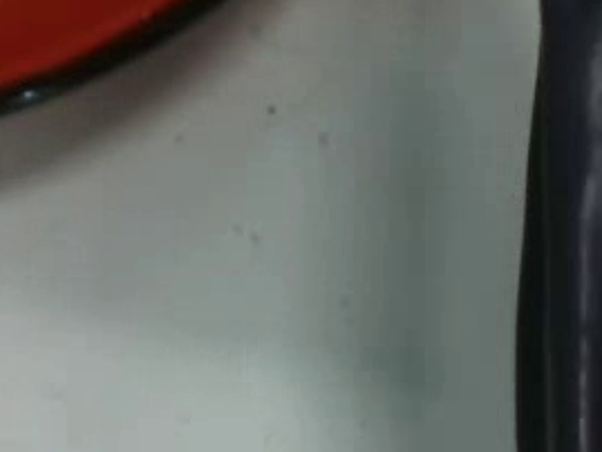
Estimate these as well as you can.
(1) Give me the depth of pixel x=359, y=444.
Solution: 260mm
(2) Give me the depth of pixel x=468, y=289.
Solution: 257mm
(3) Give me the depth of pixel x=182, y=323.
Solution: 264mm
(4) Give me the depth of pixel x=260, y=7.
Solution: 262mm
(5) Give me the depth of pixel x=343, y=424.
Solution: 260mm
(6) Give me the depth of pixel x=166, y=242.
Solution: 265mm
